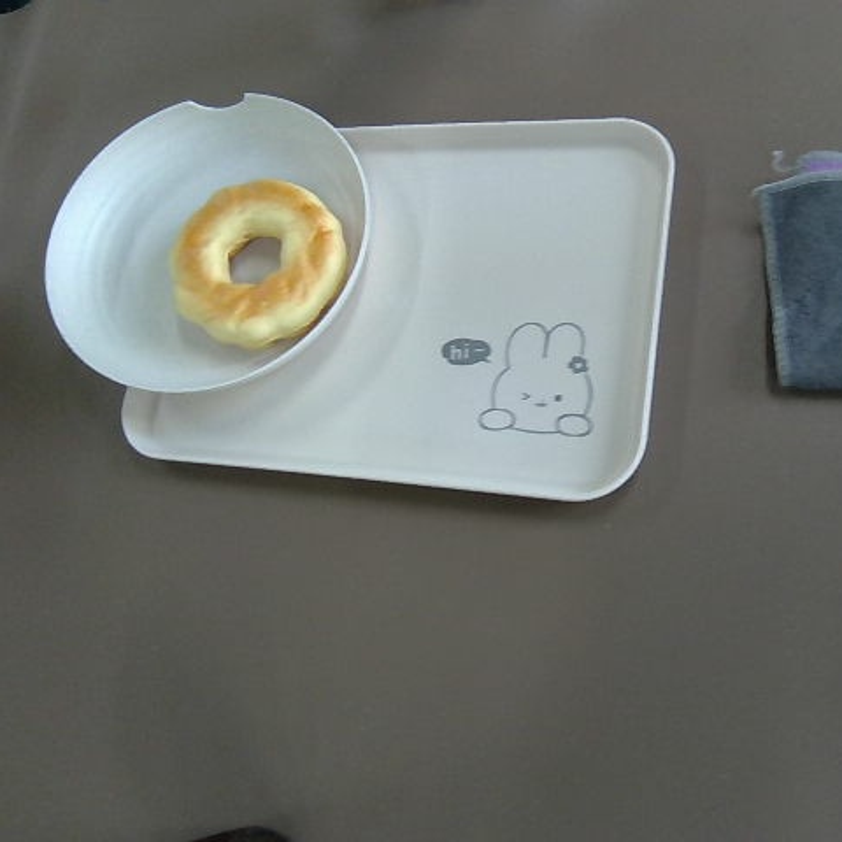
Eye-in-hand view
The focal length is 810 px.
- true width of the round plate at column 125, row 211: 20 centimetres
